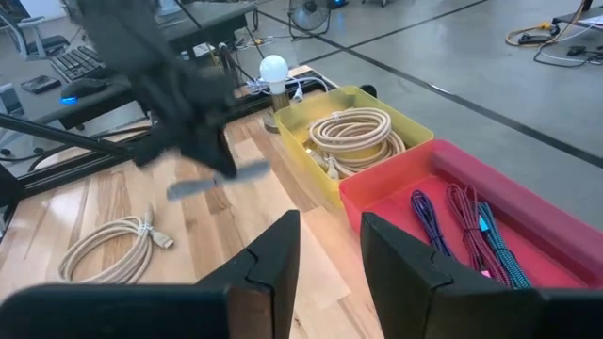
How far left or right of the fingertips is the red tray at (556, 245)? Right: 276mm.
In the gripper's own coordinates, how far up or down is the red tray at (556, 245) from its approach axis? Down: 144mm.
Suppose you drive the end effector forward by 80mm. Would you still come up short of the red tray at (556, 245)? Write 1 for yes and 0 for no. 1
